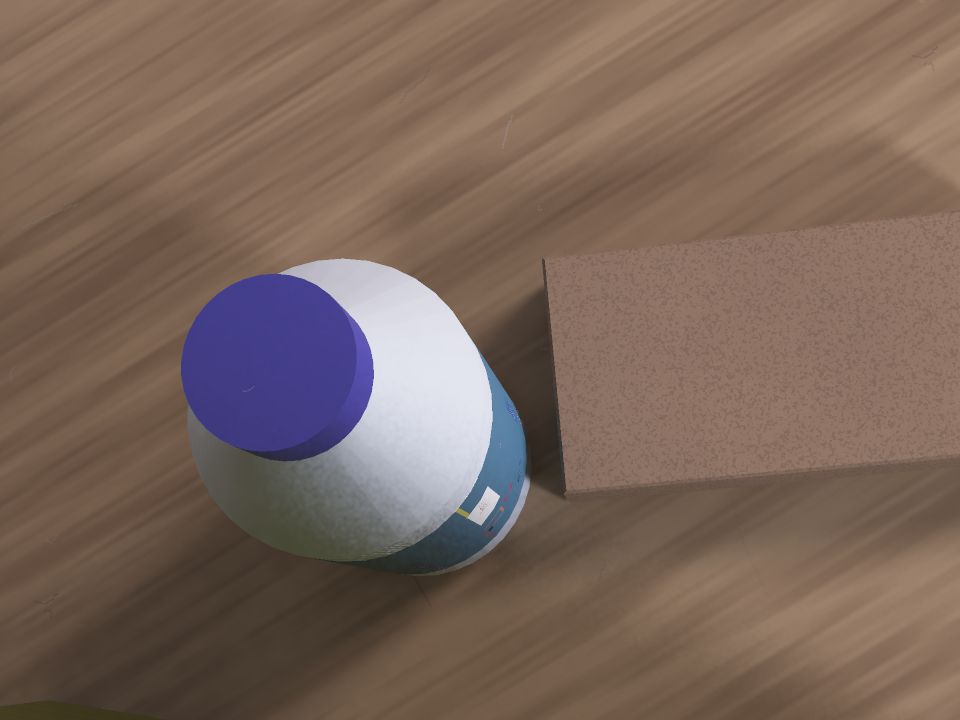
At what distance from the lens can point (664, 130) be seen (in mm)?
357

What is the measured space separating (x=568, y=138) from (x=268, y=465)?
170mm

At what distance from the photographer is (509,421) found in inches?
11.51

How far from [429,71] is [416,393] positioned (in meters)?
0.17

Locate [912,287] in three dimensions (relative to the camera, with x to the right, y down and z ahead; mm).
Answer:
(107, -18, 314)

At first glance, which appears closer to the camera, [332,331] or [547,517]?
[332,331]

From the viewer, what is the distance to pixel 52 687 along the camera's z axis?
348mm

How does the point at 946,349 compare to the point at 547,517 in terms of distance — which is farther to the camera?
the point at 547,517

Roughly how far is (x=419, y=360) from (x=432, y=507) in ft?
0.10

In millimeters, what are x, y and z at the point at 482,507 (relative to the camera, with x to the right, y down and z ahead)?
(1, 33, 281)

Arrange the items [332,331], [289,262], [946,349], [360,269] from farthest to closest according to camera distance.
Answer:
[289,262]
[946,349]
[360,269]
[332,331]

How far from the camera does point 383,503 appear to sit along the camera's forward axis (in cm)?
23.5

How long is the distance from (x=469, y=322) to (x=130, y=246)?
0.10 metres

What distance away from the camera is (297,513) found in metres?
0.23

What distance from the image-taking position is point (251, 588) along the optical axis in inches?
13.63

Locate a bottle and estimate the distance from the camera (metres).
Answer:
(353,420), 0.215 metres

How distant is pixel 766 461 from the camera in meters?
0.31

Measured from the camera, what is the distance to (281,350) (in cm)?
20.9
